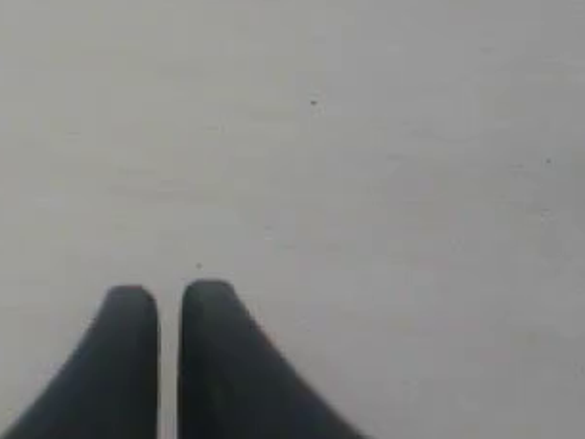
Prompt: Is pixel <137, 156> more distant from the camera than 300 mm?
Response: yes

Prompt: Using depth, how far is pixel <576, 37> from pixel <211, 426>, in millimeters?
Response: 530 mm

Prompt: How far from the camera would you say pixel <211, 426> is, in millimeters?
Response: 87 mm

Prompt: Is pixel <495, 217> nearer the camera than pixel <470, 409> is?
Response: no

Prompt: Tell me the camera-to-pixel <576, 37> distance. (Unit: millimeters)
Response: 572 mm

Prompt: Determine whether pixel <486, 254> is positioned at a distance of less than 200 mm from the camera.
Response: no

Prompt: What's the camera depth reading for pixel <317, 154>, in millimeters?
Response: 463 mm

